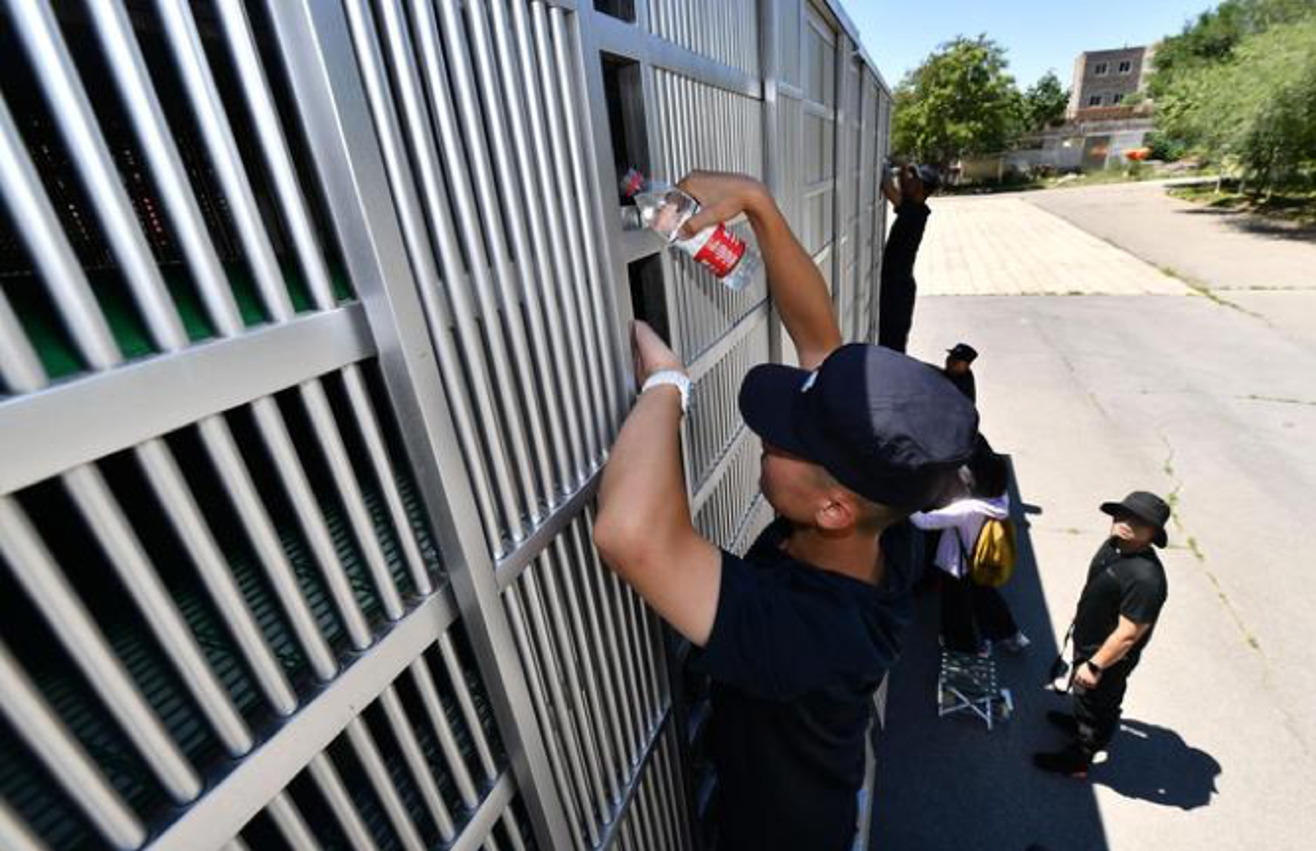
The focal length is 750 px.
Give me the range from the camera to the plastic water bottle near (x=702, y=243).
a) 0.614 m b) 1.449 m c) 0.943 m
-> c)
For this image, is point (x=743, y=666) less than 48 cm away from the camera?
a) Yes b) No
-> b)
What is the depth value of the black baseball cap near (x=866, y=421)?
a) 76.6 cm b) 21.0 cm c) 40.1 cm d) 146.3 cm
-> a)
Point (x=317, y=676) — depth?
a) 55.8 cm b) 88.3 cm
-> a)
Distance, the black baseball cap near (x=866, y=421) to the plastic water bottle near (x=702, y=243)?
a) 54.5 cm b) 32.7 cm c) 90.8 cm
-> b)
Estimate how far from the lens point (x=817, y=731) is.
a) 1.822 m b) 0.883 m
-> b)
